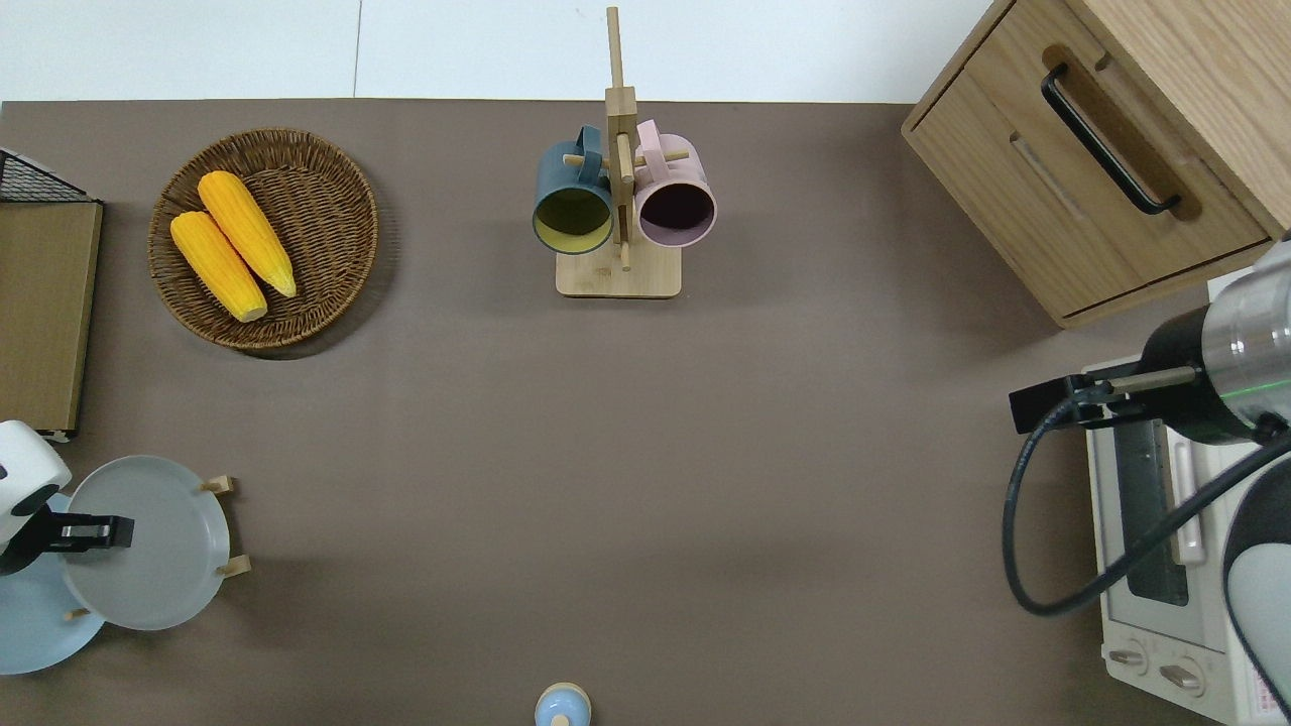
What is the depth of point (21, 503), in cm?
52.6
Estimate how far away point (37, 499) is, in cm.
53.8
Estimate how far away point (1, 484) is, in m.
0.523
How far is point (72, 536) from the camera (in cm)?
61.2
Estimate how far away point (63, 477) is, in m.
0.544
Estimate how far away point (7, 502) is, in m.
0.521
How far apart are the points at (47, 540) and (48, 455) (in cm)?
9.8
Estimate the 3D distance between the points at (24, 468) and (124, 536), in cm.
15.8
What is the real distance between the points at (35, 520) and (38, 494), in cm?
6.4
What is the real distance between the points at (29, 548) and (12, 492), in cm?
8.0
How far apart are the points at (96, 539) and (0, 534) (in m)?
0.098
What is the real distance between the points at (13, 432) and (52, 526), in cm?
10.1
